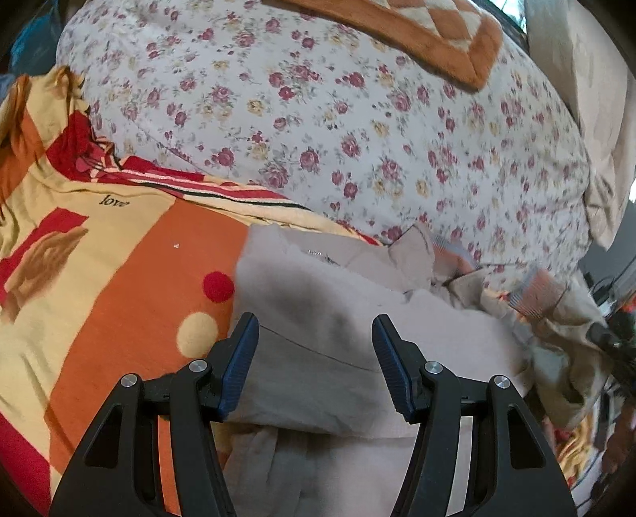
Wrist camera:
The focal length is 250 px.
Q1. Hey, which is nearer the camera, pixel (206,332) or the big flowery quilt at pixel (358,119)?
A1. Pixel (206,332)

